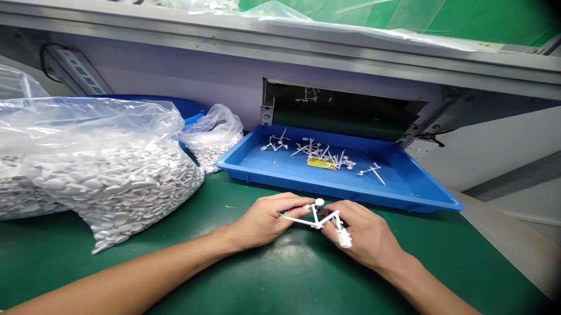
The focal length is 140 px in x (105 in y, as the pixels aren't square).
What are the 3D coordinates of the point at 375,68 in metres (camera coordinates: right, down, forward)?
(0.154, -0.202, 0.239)

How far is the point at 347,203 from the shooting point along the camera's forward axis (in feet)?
0.800

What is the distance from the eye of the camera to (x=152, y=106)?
209mm

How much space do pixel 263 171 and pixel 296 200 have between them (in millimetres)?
126

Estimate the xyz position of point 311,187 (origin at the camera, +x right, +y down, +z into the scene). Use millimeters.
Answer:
(60, 95, 332)

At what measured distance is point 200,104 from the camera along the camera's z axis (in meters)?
0.532

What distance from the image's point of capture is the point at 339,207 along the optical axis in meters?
0.236

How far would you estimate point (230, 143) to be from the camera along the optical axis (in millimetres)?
403

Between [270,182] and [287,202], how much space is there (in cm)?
15.0

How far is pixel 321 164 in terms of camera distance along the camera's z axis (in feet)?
1.565

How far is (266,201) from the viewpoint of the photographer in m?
0.216

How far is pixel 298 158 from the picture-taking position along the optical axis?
0.493 meters

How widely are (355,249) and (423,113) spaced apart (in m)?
0.602

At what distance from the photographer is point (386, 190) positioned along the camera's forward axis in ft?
1.321

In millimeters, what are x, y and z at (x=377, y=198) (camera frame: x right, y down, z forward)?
(221, 132, 337)
